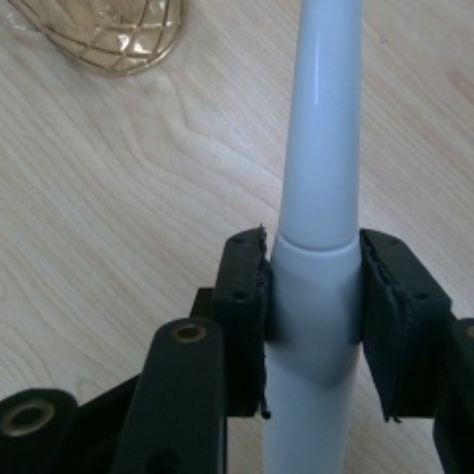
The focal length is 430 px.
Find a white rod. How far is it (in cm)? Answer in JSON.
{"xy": [316, 259], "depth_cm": 8.4}
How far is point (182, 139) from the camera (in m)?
0.207
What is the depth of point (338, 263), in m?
0.085
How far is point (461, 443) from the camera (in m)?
0.066
